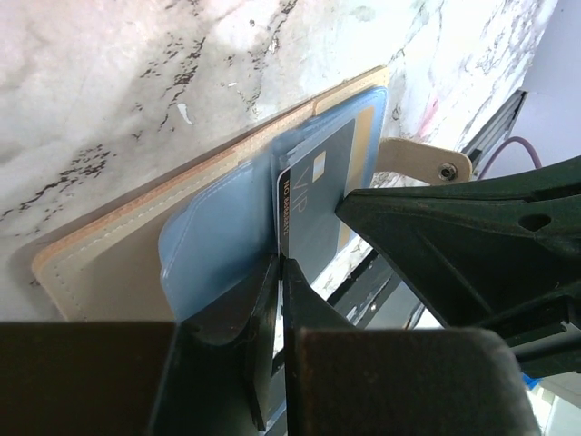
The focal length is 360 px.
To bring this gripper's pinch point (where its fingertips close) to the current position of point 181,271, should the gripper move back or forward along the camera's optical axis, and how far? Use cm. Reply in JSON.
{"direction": "back", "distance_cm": 4.5}

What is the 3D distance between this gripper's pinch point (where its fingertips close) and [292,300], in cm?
5.3

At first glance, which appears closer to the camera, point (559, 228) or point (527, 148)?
point (559, 228)

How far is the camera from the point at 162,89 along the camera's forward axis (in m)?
0.08

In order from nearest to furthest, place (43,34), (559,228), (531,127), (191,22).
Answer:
(43,34) → (191,22) → (559,228) → (531,127)

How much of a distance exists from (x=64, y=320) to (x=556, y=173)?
174mm

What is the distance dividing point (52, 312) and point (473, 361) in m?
0.09

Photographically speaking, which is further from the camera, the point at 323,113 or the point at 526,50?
the point at 526,50

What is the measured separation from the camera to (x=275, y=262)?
14.0 centimetres

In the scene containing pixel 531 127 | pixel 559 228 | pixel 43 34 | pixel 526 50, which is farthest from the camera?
pixel 531 127

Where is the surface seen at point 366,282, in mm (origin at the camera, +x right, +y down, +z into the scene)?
(69, 56, 335)

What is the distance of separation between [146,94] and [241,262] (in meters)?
0.07

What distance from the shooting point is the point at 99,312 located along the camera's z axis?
9.2 centimetres

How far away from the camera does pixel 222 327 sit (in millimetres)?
77

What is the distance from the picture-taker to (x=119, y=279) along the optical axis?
93mm

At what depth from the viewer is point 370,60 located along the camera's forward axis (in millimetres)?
156

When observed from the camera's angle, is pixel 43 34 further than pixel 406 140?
No

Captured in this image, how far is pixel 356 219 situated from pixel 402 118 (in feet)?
0.28

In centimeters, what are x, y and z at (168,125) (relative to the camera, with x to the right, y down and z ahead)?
(-3.2, -2.5, 9.0)

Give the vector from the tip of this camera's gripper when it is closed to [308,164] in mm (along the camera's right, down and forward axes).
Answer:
(12, -41, -14)

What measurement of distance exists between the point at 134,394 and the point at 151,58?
0.07 meters

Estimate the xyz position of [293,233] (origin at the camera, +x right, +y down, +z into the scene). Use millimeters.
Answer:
(0, 5, 151)

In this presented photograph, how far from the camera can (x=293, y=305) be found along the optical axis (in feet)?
0.30

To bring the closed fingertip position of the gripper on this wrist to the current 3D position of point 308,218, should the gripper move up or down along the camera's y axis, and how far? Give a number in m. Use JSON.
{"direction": "up", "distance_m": 0.020}

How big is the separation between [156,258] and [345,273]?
186mm

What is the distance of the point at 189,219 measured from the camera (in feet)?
0.33

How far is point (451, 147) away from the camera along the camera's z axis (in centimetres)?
36.2
